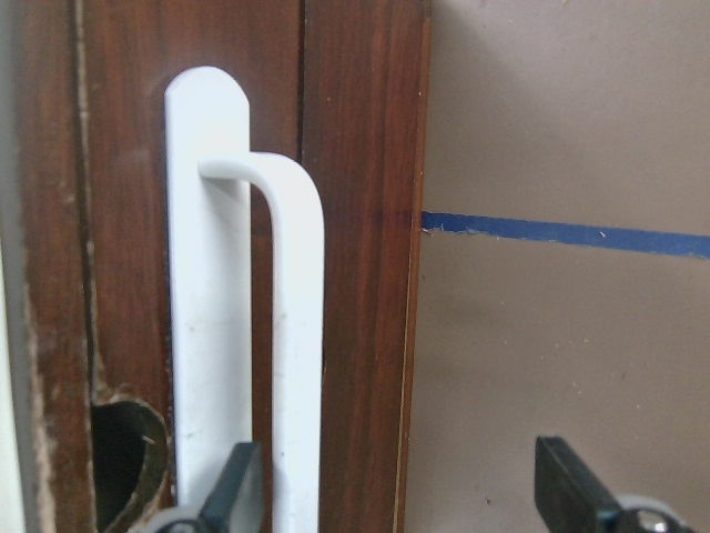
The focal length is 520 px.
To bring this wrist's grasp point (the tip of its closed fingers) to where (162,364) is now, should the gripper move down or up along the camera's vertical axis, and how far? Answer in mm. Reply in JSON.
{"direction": "up", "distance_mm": 32}

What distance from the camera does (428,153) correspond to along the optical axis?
0.280 meters

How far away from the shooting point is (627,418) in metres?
0.245

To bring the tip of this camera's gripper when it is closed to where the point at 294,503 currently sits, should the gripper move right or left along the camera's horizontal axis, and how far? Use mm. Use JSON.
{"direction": "left", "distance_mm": 29}

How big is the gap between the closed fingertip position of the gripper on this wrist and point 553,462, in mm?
48

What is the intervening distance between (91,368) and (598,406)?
22.8 cm

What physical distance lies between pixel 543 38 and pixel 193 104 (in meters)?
0.185

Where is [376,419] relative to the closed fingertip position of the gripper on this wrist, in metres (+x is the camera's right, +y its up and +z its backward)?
(-0.002, -0.019, -0.102)

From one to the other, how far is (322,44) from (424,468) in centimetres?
23.7

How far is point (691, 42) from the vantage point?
21.5 centimetres

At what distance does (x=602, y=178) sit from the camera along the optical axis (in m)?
0.238

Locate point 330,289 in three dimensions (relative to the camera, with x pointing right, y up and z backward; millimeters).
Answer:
(-11, -8, -209)

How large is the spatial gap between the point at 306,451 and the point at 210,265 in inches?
2.22

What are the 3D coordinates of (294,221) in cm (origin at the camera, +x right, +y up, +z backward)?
(-1.5, 1.1, -12.5)

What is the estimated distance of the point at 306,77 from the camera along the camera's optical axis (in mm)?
177

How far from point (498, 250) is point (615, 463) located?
0.388 ft

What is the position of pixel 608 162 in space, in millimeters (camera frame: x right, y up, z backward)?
(116, 49, -236)

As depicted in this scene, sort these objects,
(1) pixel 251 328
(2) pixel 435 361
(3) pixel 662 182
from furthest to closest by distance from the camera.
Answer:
(2) pixel 435 361 > (3) pixel 662 182 > (1) pixel 251 328

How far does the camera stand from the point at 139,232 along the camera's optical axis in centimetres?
12.5

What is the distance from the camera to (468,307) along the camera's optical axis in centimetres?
27.9

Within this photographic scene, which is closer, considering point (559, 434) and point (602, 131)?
point (602, 131)

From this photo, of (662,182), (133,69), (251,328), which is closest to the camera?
(133,69)

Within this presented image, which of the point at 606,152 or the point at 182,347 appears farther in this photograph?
the point at 606,152

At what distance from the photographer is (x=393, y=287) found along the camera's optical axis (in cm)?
26.0

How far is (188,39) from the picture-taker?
131 mm

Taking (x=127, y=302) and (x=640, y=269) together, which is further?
(x=640, y=269)
